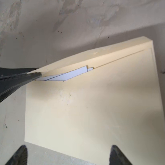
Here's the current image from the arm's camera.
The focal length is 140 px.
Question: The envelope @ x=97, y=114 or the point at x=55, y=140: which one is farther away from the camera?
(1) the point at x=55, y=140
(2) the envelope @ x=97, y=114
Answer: (1) the point at x=55, y=140

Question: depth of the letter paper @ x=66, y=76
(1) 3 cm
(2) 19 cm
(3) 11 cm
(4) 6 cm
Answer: (2) 19 cm

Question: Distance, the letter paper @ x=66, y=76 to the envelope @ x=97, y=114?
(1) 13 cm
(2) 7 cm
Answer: (2) 7 cm

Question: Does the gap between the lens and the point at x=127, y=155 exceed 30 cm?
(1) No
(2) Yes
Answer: (1) No

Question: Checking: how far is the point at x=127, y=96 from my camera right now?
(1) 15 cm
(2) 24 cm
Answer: (1) 15 cm

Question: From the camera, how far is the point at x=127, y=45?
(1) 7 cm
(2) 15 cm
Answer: (2) 15 cm

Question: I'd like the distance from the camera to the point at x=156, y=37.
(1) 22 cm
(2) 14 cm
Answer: (2) 14 cm

